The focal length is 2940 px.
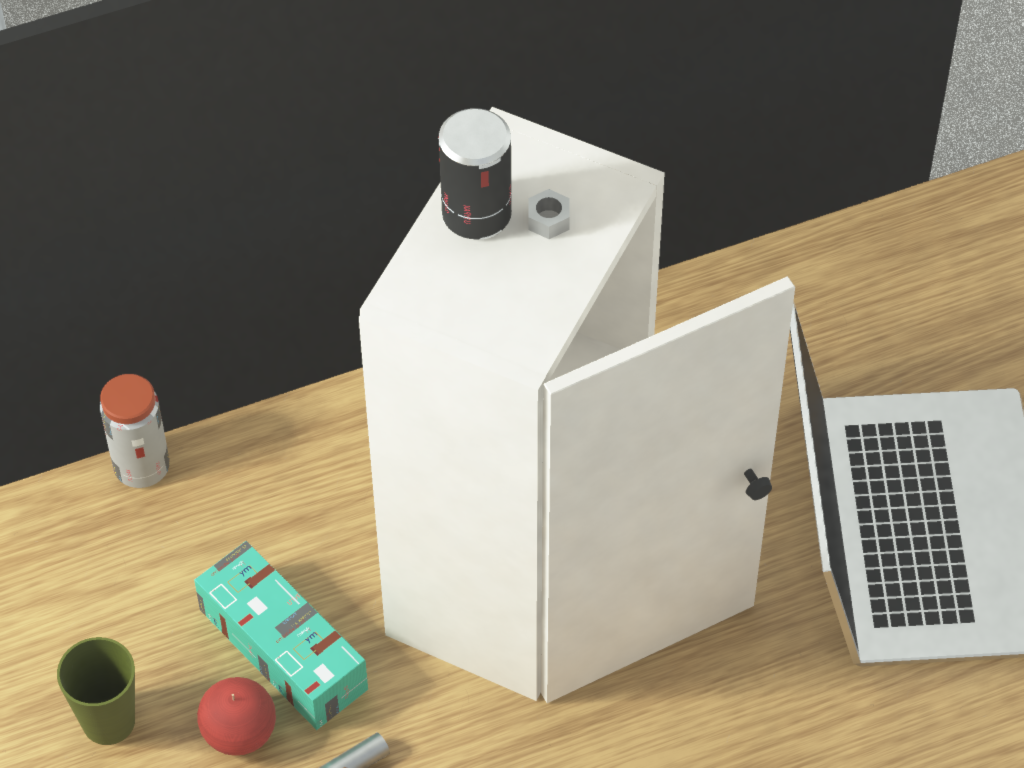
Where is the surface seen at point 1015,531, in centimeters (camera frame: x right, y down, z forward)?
(56.1, 16.4, 328.2)

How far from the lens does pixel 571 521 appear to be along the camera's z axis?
2881 mm

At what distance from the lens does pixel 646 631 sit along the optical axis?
3.159m

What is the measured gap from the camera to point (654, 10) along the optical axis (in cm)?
353.2

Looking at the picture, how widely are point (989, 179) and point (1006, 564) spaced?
54.6cm

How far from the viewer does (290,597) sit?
10.416 feet

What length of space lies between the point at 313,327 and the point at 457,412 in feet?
3.417

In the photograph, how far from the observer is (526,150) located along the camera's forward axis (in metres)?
2.827

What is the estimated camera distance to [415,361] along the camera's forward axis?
2735mm

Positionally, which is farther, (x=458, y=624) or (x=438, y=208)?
(x=458, y=624)

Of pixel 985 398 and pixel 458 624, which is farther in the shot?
pixel 985 398

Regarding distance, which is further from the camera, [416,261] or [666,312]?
[666,312]

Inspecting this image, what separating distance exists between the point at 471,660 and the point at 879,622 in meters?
0.449

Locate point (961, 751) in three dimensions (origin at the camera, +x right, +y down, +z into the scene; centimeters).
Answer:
(48.0, 39.3, 314.6)

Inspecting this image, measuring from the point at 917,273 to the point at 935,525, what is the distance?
0.356m

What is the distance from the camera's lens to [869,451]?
3342 millimetres

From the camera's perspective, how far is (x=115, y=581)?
10.715ft

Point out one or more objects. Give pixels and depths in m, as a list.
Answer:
- jar [134,431]: 3.230 m
- nut [551,204]: 2.780 m
